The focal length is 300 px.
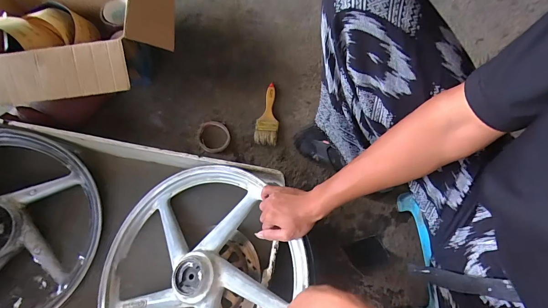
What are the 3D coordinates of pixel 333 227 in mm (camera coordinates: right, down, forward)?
(140, 174, 708)

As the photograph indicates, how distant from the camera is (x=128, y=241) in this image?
0.667 m

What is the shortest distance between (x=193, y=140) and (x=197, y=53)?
24.2cm

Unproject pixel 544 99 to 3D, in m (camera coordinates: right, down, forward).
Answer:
(0.239, -0.048, 0.265)

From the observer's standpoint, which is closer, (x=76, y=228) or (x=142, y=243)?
(x=142, y=243)

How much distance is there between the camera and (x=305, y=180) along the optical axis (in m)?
0.754

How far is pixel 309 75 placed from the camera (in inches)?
33.89

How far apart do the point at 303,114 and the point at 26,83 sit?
26.37 inches

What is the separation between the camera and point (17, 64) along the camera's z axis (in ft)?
2.218

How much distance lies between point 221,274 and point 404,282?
0.401 meters

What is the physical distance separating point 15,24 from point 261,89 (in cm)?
59.9

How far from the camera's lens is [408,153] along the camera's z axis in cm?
38.0

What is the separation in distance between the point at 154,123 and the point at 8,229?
14.63 inches

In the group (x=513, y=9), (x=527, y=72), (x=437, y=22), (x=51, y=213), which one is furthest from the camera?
(x=513, y=9)

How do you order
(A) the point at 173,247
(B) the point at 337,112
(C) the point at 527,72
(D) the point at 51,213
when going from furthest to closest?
1. (D) the point at 51,213
2. (A) the point at 173,247
3. (B) the point at 337,112
4. (C) the point at 527,72

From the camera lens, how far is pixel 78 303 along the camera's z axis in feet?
2.267

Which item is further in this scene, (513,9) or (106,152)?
(513,9)

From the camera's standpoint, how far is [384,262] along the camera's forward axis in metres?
0.665

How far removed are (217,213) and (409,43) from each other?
1.747 feet

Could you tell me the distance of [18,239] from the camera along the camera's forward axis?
63.1 cm

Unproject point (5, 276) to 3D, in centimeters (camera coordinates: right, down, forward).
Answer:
(-56.4, 25.8, 62.9)

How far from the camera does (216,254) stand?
0.588 m

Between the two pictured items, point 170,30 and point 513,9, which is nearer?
point 170,30
